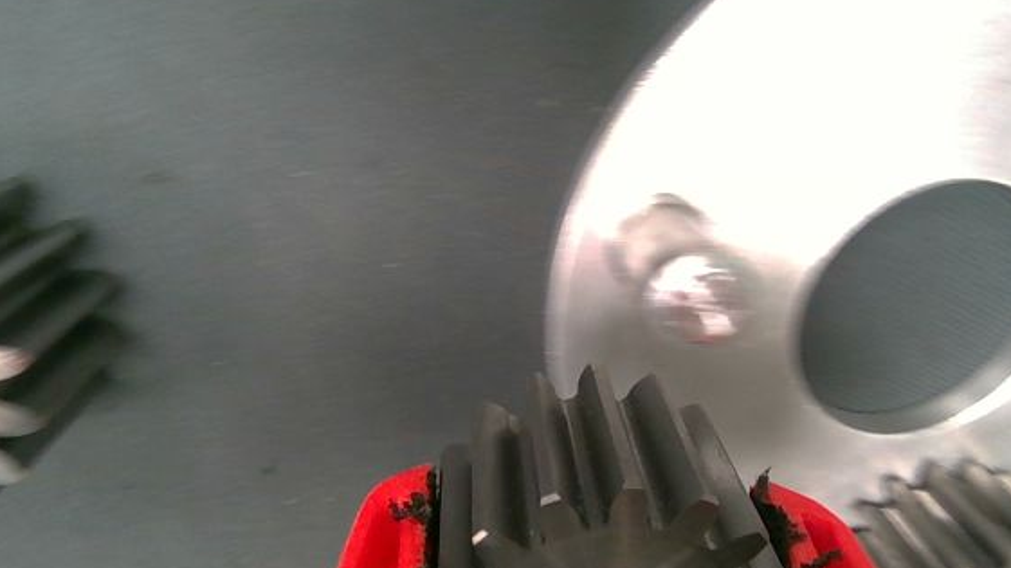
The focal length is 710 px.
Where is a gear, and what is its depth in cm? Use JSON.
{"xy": [606, 554], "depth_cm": 7.6}
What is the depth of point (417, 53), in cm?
11.0
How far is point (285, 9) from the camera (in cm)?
10.6
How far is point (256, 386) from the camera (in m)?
0.134
